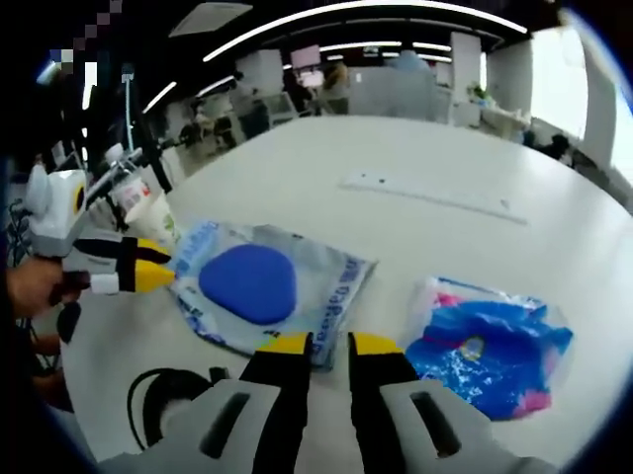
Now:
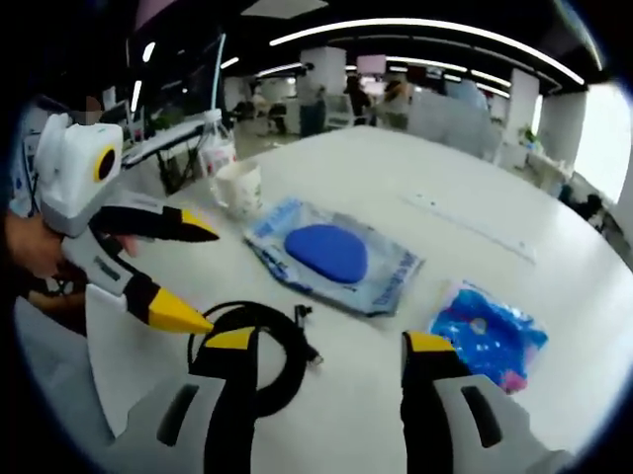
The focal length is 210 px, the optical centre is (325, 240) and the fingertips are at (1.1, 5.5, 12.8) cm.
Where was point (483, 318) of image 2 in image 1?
[477, 336]
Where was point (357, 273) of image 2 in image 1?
[283, 306]
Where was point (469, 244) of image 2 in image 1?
[437, 222]
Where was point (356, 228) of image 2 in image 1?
[280, 240]
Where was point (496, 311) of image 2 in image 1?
[495, 321]
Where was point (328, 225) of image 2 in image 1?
[247, 245]
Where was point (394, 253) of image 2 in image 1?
[331, 263]
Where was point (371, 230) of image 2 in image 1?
[298, 238]
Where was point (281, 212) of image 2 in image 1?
[195, 242]
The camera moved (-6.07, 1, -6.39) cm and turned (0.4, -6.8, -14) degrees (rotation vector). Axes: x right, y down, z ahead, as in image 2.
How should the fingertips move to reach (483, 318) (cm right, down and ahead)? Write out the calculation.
Same point in image 1: (477, 336)
Lens distortion: too large to triangulate
Estimated depth ≈ 15.1 cm
Right of the camera ≈ 15.3 cm
Down from the camera ≈ 7.6 cm
Offset = (right, down, depth) - fingertips = (15.3, 7.6, 15.1) - (1.1, 5.5, 12.8) = (14.2, 2.1, 2.3) cm
Between the fingers? no
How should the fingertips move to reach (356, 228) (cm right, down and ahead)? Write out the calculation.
Same point in image 1: (280, 240)
Lens distortion: small
Corrected for the turn = (280, 240) rotated by (-0.4, 6.8, 14) degrees = (306, 234)
Disparity in x = 306 - 356 = -50 px
Pixels from centre = 306 - 325 = -19 px
Depth = (focal length · move right - pixels from centre · move ahead) / disparity = (210 · (-6.07) - (-19) · (-6.39)) / (-50) = (-1274.7 - 121.41) / (-50) = -1396.11 / (-50) = 27.9 cm
Right of the camera = (x - centre x) · depth / focal length = (356 - 325) · 27.9 / 210 = 4.1 cm
Down from the camera = (y - centre y) · depth / focal length = (228 - 240) · 27.9 / 210 = -1.6 cm
Offset = (right, down, depth) - fingertips = (4.1, -1.6, 27.9) - (1.1, 5.5, 12.8) = (3.0, -7.1, 15.1) cm
Between the fingers? no
